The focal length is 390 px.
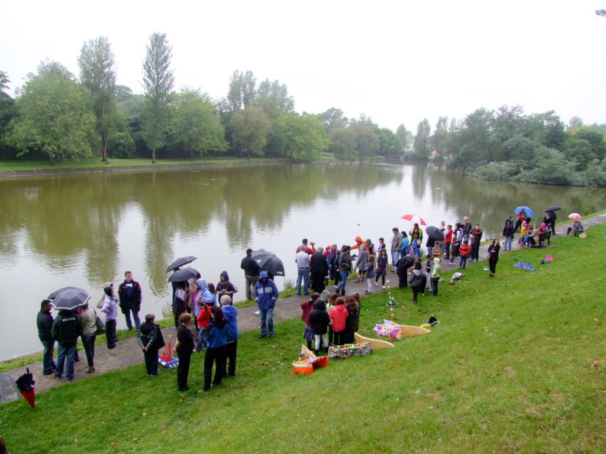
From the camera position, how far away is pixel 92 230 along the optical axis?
2294 centimetres

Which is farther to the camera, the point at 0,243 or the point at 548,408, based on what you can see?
the point at 0,243

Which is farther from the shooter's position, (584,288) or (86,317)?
(584,288)

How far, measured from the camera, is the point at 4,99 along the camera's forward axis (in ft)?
161

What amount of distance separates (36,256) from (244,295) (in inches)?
415

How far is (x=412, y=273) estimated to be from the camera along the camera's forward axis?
12758mm

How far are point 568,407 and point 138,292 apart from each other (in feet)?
30.6

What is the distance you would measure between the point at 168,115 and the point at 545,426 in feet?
223

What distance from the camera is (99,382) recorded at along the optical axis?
25.9ft

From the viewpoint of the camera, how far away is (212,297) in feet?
31.3

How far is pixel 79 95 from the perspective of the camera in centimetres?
4866

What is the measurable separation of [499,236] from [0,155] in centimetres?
5700

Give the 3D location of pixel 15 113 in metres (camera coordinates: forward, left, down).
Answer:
(49.09, 35.93, -14.14)

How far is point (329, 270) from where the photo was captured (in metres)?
14.9

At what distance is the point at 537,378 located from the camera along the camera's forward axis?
18.2 ft

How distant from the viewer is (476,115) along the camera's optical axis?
72375mm

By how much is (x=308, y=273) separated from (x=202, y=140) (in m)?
59.8

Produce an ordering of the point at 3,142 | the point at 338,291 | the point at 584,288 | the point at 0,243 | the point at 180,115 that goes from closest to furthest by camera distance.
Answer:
the point at 584,288 < the point at 338,291 < the point at 0,243 < the point at 3,142 < the point at 180,115

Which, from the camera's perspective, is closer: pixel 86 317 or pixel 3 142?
pixel 86 317

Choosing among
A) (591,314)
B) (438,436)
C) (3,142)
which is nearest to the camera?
(438,436)

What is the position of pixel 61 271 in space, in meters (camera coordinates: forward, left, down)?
(16.22, 9.97, 1.84)

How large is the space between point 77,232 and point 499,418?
77.1 ft

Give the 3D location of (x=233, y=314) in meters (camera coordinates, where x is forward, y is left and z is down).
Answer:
(7.89, 1.39, 1.75)
